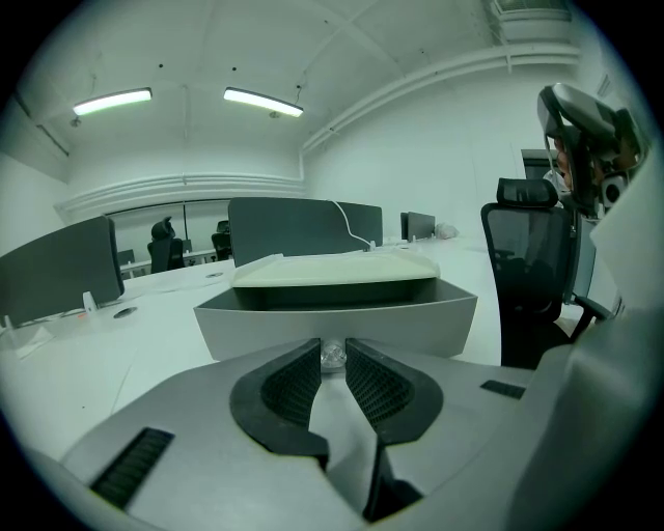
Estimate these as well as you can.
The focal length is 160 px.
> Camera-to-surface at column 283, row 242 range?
1.8 ft
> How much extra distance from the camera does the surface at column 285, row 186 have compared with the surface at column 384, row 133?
3.9 ft
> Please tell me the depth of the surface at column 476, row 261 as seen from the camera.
1.5 ft
